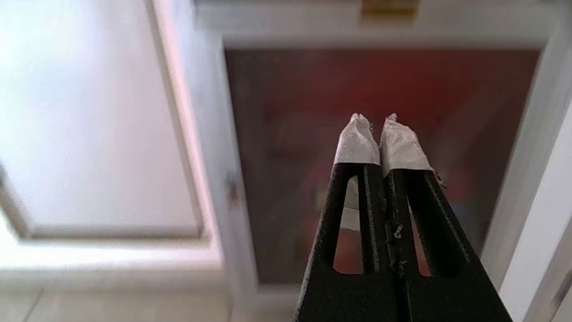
From the viewpoint of this photo, pixel <176, 283> is 1472 mm away.
Comparing pixel <114, 156> and pixel <488, 163>, the more distant object is pixel <114, 156>.
The distance separating pixel <114, 156> and pixel <52, 100> is roughly 195 mm.
Along the camera's viewing axis, pixel <52, 100> is 1131 mm out.
